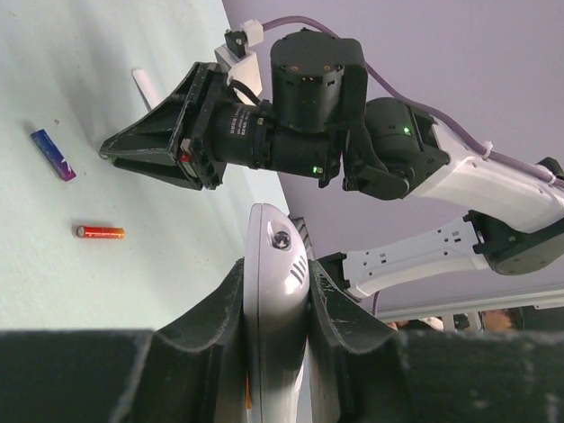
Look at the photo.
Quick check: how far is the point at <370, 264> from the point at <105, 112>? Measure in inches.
around 15.6 inches
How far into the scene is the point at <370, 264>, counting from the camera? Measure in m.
around 0.524 meters
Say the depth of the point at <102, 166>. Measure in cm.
around 33.0 centimeters
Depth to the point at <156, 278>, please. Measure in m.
around 0.364 meters
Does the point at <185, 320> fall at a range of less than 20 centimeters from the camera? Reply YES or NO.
YES
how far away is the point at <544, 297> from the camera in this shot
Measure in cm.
around 79.6 centimeters
